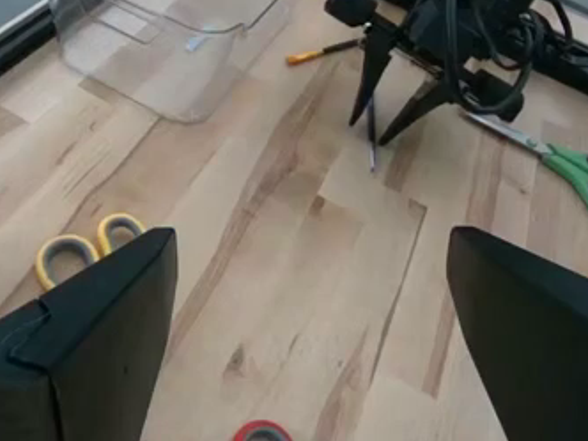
### For a viewer looking at a mirror reflection of this photo, which item sits on the right-hand side, the yellow-handled scissors located at (121,224) or the red-handled scissors located at (263,429)?
the yellow-handled scissors

### From the camera's view, the space between the yellow-handled scissors located at (121,224) and the red-handled scissors located at (263,429) lies on which side of the yellow-handled scissors located at (121,224), right or left?
right

### Picture a shutter sliding down over the image from the top. Which gets covered first: the red-handled scissors located at (263,429) or the yellow-handled scissors located at (121,224)?
the yellow-handled scissors

